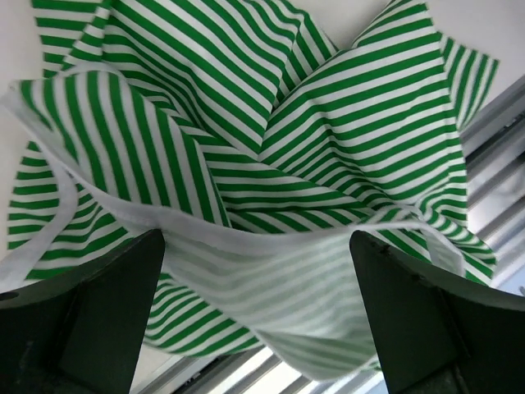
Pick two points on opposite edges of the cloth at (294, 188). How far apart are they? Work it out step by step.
Real span ≈ 29.7 cm
Opposite edges: (15, 187), (465, 190)
Apparent span = √((465 - 15)² + (190 - 187)²) = 450 px
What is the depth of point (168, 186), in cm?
15.5
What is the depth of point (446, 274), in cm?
9.5
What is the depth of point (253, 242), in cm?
14.8
